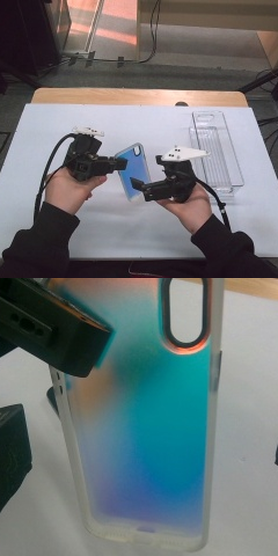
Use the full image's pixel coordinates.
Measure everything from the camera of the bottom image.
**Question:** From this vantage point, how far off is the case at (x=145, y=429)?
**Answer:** 12.2 cm

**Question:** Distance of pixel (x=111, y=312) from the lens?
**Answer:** 10.4 cm

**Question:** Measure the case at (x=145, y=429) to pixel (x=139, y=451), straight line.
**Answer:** 1.4 cm

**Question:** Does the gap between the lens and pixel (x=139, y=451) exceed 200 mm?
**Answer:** no

